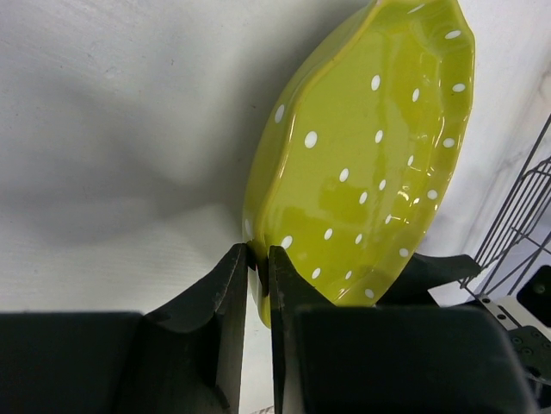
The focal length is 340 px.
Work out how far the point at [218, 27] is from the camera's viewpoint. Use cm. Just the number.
12.2
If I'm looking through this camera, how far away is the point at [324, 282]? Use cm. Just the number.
21.7
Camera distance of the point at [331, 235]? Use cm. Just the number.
20.2
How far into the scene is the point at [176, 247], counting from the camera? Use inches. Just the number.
6.6
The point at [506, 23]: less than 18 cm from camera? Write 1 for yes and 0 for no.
0
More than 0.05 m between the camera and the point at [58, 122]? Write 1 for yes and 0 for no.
1
